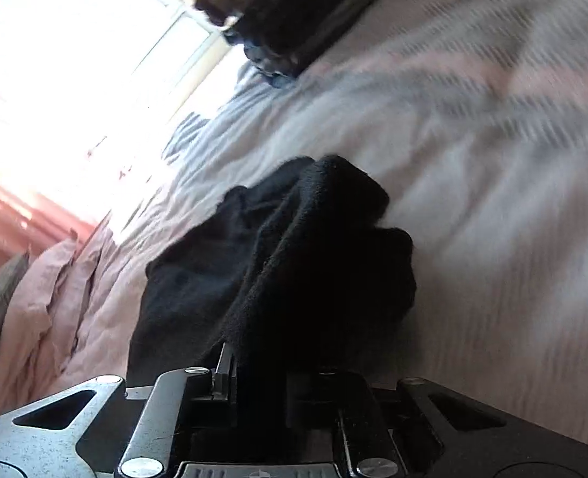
How far apart, point to point, are the surface at 23,244 and the surface at 174,44 in centimeters? Answer in JSON.
Answer:
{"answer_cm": 155.3}
What depth does the camera see the surface at 543,248 at in centimeters? Answer in JSON.
Answer:
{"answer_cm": 14.3}
Now find how far the surface at 404,84 is from the surface at 442,455. In centimeters, please. Answer in JSON.
Answer:
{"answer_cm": 31.9}
I'm wondering how far the surface at 158,108 is from the surface at 463,58. In centimeters, please. Answer in JSON.
Answer:
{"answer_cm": 245.2}
Can you tell how far the surface at 158,108 is from the camera in centimeters? Answer in JSON.
Answer:
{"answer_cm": 239.5}
